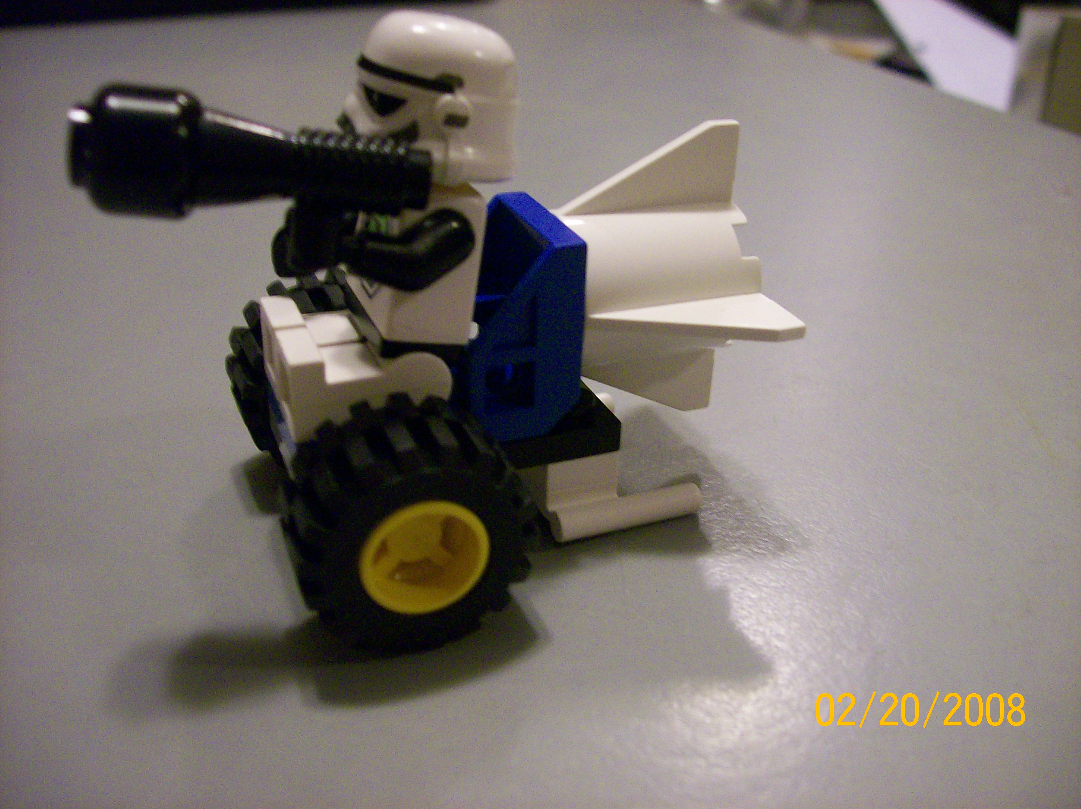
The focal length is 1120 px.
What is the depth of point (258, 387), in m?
0.122
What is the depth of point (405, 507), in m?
0.096
